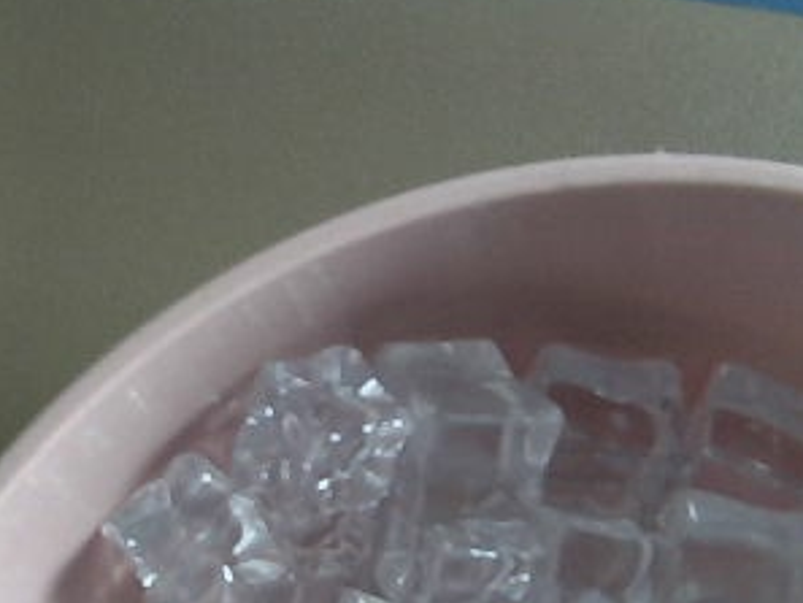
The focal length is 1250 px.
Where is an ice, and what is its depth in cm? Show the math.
Pixel: (766, 442)
Endpoints: (747, 501), (784, 385)
Apparent size = √((784 - 747)² + (501 - 385)²) = 122 px
Physical size ≈ 2.0 cm
Depth = focal length × physical size / apparent size = 1250 × 2.0 / 122 = 20.5 cm
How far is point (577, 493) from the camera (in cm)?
19.5
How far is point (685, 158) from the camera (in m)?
0.147
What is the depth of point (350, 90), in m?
0.244
